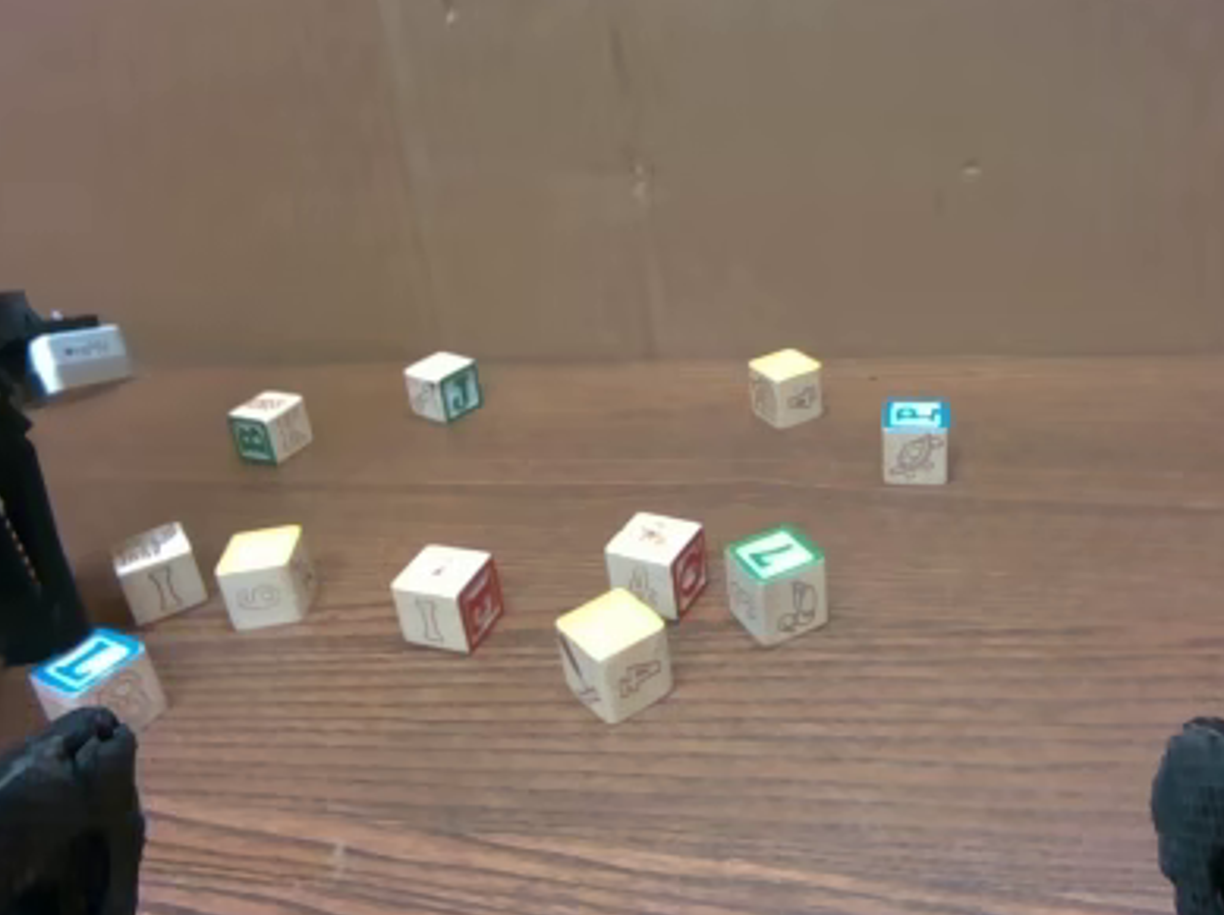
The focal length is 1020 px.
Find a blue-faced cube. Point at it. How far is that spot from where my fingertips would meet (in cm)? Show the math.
Where the fingertips would meet: at (668, 766), depth ~ 9.5 cm
Blue-faced cube: at (914, 416), depth ~ 47.9 cm
Forward = object depth - fingertip depth = 47.9 - 9.5 = 38.4 cm
Right of the fingertips ~ 11.4 cm
Down from the fingertips ~ -2.3 cm
Total distance = sqrt(forward**2 + right**2 + down**2) = sqrt(38.4**2 + 11.4**2 + (-2.3)**2) = 40.1 cm
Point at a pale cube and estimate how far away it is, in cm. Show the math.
Location: (775, 558)
Opposite edges: (777, 529), (777, 643)
Apparent span = 643 - 529 = 114 px
Physical span ~ 4.3 cm
Depth = focal length * physical span / apparent span = 1020 * 4.3 / 114 = 38.5 cm
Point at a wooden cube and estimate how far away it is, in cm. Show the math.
Location: (612, 630)
Opposite edges: (590, 601), (644, 708)
Apparent span = sqrt((644 - 590)**2 + (708 - 601)**2) = 120 px
Physical span ~ 4.2 cm
Depth = focal length * physical span / apparent span = 1020 * 4.2 / 120 = 35.7 cm
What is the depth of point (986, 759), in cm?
33.0
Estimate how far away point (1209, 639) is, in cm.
36.8
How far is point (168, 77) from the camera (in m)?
0.659
